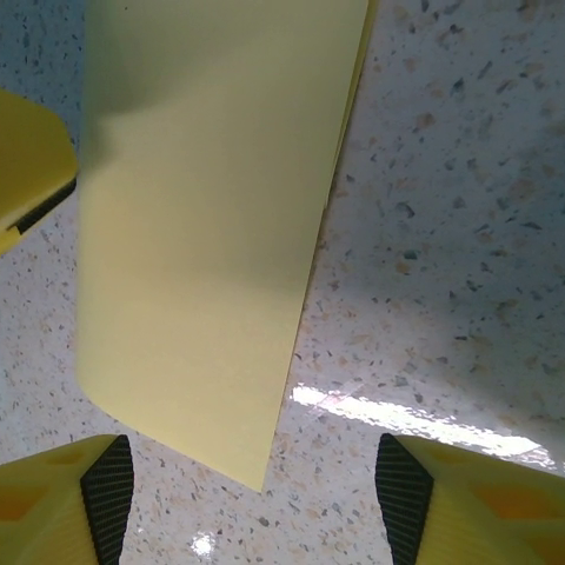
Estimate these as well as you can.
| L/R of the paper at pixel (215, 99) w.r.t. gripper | left |
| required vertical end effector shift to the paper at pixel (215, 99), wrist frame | 0.062 metres up |
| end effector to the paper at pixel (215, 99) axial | 0.070 metres |
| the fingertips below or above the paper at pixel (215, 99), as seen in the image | below |
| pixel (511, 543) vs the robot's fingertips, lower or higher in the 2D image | lower |
